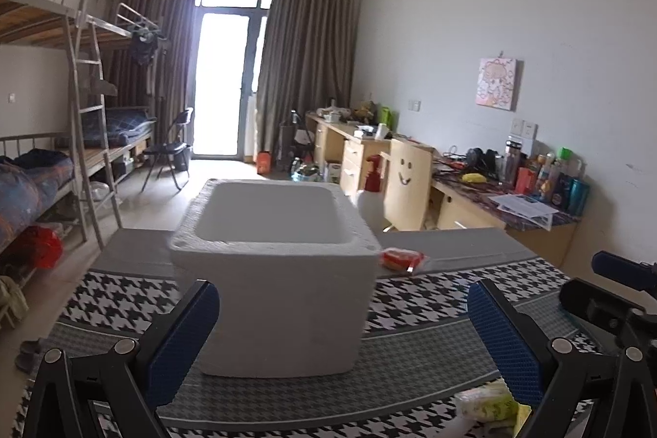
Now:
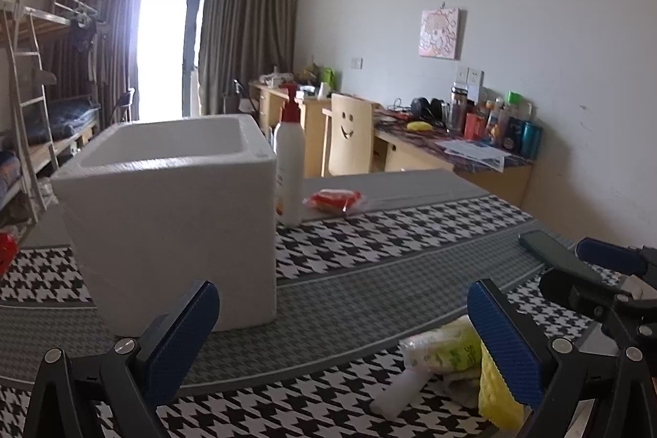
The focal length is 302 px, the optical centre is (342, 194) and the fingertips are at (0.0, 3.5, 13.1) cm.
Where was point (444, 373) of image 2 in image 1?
[486, 421]
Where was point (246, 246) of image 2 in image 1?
[344, 314]
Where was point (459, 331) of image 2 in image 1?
[503, 389]
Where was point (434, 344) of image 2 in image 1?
[483, 399]
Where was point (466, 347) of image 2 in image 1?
[506, 402]
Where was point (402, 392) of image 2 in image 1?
[451, 435]
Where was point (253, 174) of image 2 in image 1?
[362, 263]
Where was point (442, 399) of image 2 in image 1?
out of view
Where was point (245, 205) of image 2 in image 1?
[351, 285]
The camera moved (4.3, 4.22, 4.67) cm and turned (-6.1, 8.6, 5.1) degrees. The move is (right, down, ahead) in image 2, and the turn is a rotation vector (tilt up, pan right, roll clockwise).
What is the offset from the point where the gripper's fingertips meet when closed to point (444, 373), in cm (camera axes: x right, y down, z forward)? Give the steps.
Match in image 1: (486, 421)
Lens distortion: too large to triangulate
Estimated depth ≈ 19.9 cm
Right of the camera ≈ 8.1 cm
Down from the camera ≈ 14.2 cm
From the fingertips = (right, down, depth) - fingertips = (8.1, 14.2, 19.9) - (0.0, 3.5, 13.1) = (8.1, 10.7, 6.8) cm
Is that point where the fingertips would close? no
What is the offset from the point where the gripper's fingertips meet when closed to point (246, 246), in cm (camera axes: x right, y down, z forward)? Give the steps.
Match in image 1: (344, 314)
Lens distortion: too large to triangulate
Estimated depth ≈ 21.0 cm
Right of the camera ≈ -7.1 cm
Down from the camera ≈ 3.8 cm
From the fingertips = (right, down, depth) - fingertips = (-7.1, 3.8, 21.0) - (0.0, 3.5, 13.1) = (-7.1, 0.3, 7.9) cm
Is that point where the fingertips would close? no
